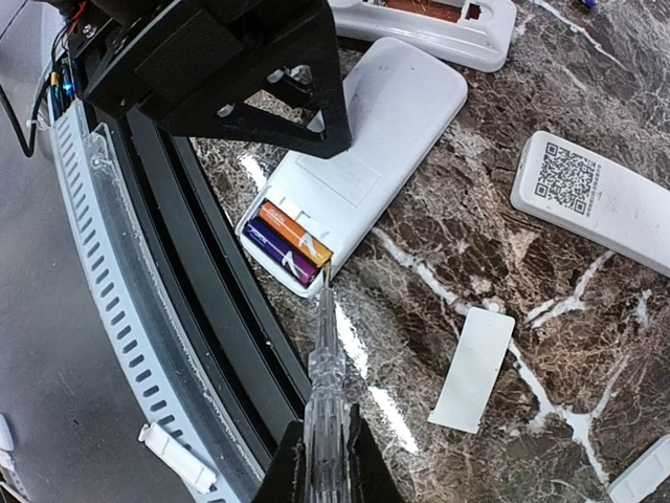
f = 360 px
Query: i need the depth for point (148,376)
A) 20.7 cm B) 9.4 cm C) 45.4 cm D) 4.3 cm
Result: A
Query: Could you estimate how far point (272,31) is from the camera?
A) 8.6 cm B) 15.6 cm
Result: A
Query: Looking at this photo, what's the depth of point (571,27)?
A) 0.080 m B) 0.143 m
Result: B
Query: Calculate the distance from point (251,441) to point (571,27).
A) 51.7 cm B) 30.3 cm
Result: B
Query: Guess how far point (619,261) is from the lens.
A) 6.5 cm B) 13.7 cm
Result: B
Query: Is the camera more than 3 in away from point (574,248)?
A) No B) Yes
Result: B
